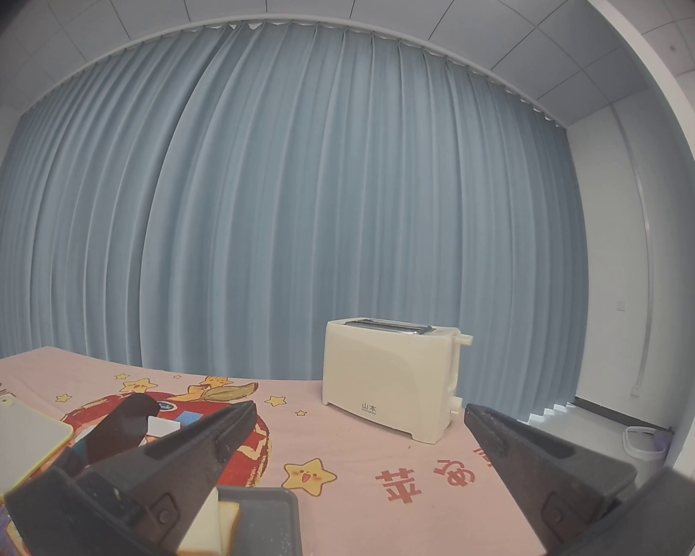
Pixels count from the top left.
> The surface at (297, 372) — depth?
92.8 centimeters
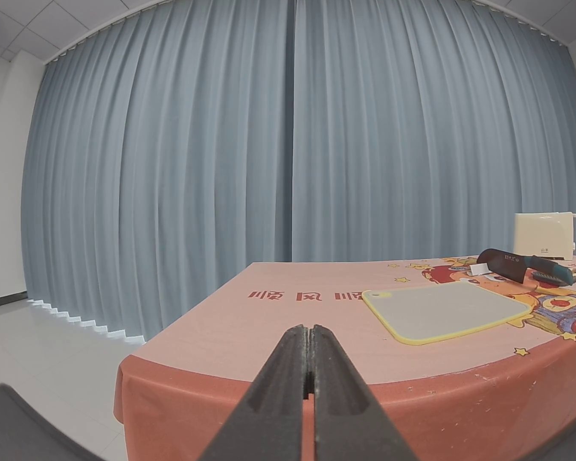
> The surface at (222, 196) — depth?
127.3 centimeters
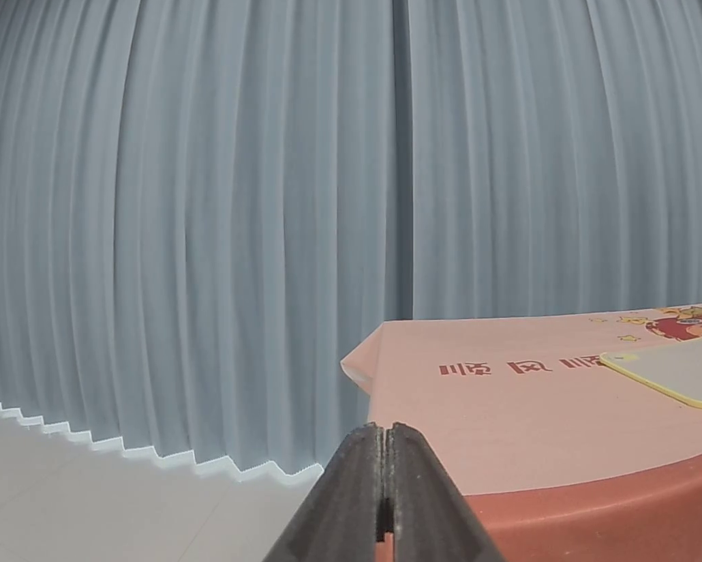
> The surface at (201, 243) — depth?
132.1 centimeters
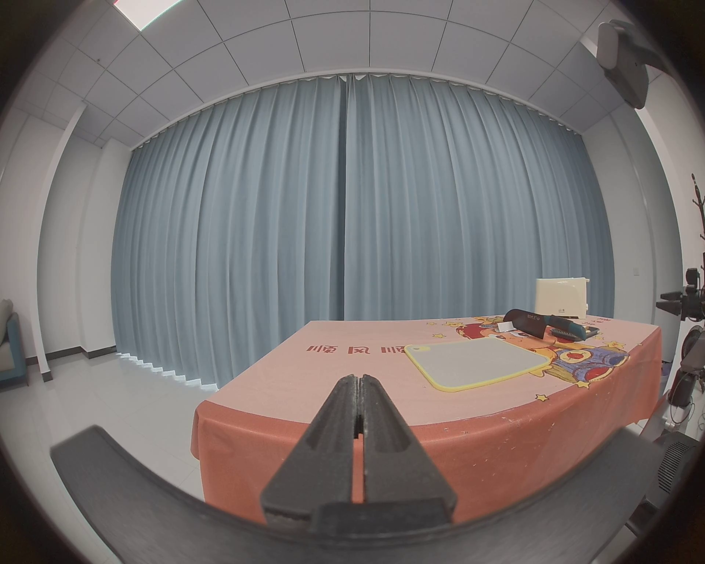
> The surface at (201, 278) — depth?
128.2 centimeters
